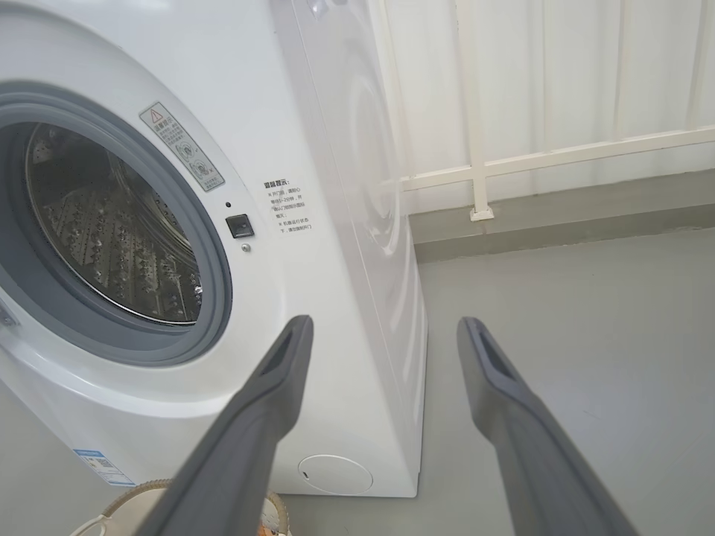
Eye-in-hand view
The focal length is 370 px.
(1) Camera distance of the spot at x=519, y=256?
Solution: 1067 mm.
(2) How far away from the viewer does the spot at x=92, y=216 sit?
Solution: 668 mm.
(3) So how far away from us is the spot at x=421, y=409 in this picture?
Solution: 621 mm.
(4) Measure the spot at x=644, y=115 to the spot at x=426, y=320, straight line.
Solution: 880 mm.
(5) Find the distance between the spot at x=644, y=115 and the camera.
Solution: 1025 mm.
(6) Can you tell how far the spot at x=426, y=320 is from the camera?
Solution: 853 mm.
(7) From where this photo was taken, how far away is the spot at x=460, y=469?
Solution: 542 mm.
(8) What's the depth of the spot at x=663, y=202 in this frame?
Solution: 981 mm.
